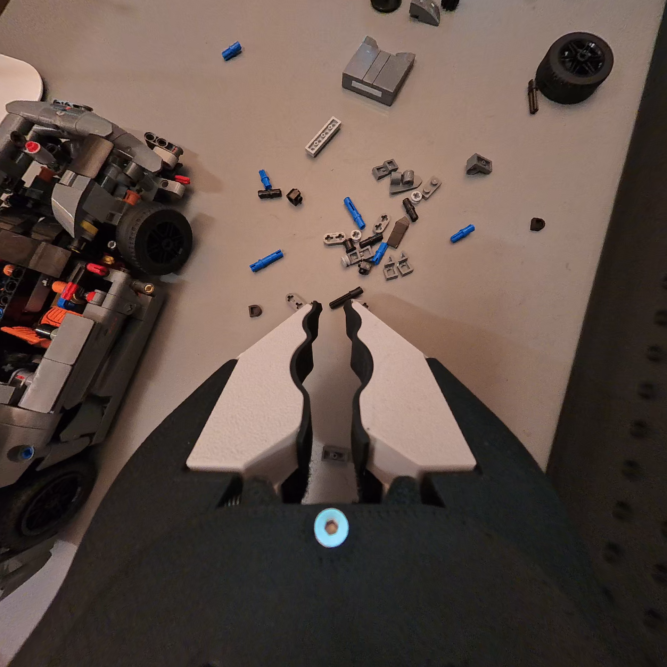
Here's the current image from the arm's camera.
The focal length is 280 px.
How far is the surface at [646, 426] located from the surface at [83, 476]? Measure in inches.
12.5
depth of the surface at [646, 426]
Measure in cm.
15.0
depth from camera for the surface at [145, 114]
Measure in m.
0.213
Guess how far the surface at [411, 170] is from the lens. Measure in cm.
19.8
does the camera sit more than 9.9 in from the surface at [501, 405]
no
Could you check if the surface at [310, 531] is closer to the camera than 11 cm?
yes
